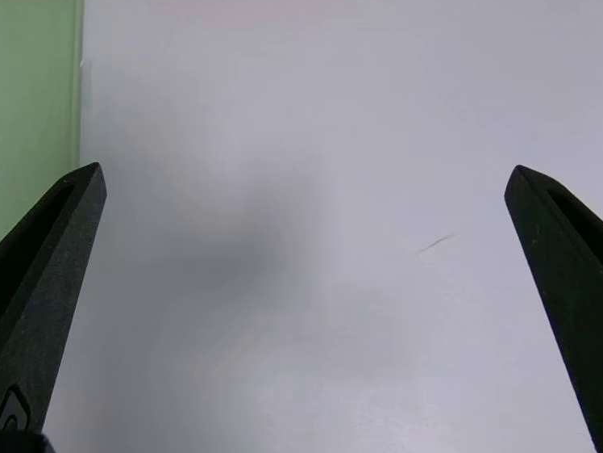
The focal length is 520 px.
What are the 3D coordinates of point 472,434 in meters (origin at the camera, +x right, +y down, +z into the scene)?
(0.088, 0.107, 0.283)

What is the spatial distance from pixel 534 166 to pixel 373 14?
0.13 m

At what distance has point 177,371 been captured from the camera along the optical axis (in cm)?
27.6

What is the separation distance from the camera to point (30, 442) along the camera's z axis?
0.06m

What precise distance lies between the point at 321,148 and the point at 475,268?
109 millimetres

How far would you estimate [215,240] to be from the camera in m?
0.29

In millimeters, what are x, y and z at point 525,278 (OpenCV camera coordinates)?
(123, 28, 301)

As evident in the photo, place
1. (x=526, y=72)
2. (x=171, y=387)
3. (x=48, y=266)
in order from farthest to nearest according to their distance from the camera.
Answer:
(x=526, y=72) > (x=171, y=387) > (x=48, y=266)

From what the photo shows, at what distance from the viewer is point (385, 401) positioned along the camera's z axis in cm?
28.3

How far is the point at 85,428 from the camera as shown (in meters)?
0.27

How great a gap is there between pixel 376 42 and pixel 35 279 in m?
0.28

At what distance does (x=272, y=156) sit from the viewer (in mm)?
300

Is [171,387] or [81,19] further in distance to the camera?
[81,19]

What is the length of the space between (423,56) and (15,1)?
0.826 feet

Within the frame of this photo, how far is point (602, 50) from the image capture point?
33.1 centimetres

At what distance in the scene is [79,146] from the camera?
29.0cm

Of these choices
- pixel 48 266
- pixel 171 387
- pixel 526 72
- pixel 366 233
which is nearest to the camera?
pixel 48 266

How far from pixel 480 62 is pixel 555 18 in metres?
0.06

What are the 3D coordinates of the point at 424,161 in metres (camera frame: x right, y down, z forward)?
(0.070, -0.038, 0.308)

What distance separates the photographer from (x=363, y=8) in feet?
1.06

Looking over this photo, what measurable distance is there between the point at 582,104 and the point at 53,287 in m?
0.33

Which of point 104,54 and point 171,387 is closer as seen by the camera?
point 171,387

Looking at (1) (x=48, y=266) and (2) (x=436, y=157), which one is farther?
(2) (x=436, y=157)
